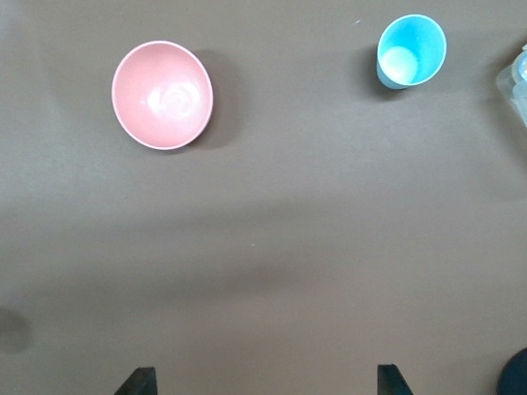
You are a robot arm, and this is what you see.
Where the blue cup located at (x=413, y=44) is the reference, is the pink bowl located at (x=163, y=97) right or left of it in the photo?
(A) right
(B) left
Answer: (B) left
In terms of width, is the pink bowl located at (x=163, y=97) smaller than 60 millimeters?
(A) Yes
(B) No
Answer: (B) No
